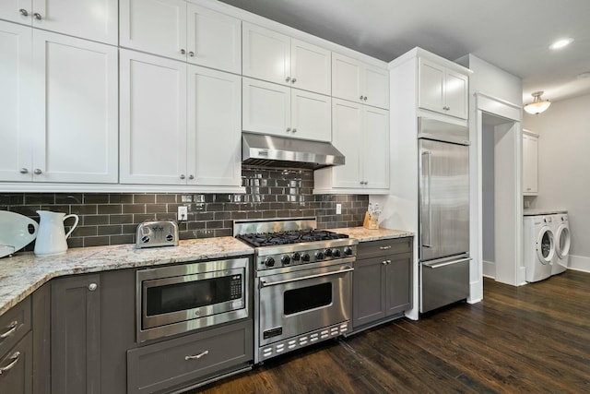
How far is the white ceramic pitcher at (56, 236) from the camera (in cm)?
173.9
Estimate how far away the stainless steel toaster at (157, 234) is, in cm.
196.0
